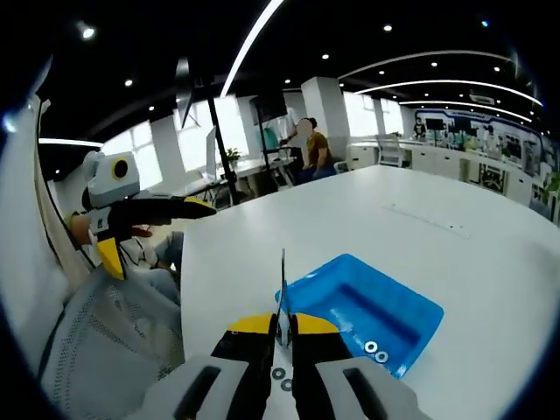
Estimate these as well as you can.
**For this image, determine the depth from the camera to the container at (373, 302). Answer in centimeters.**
21.2 centimeters

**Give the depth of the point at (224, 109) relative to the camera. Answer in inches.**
143.8 inches

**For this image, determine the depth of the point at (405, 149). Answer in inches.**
82.6 inches

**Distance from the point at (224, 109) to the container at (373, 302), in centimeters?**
470.1 centimeters

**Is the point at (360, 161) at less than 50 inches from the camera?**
No

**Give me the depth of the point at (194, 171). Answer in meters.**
3.854 meters

